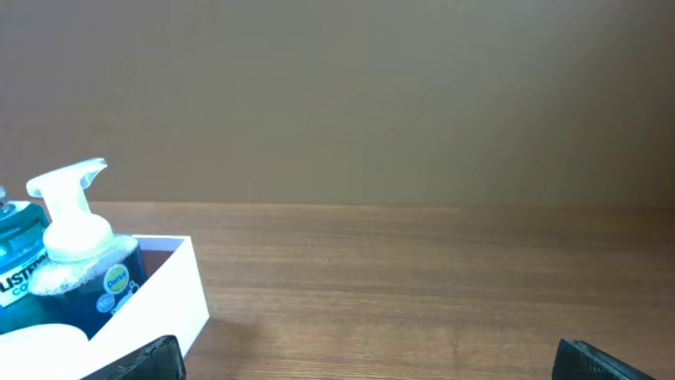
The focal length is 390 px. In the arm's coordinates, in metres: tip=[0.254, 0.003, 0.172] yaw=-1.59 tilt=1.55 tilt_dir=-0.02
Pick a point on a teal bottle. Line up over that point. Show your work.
Teal bottle: pixel (22, 214)
Spot straight below the gripper: below the image
Error right in the image ≈ -0.279 m
Error up in the image ≈ 0.199 m
Image right, in the arm's axes = (cos(yaw), sin(yaw)) = (cos(-1.59), sin(-1.59)) = (-0.019, -1.000)
Image up, in the arm's axes = (-sin(yaw), cos(yaw)) = (1.000, -0.019)
Move = error right * image right + error up * image up = -0.279 * (-0.019, -1.000) + 0.199 * (1.000, -0.019) = (0.204, 0.275) m
Target = tip + move = (0.254, 0.003) + (0.204, 0.275) = (0.458, 0.278) m
Distance to move = sqrt(0.204^2 + 0.275^2) = 0.342 m
Lined up before moving (within 0.02 m)? 0.342 >= 0.02, so no
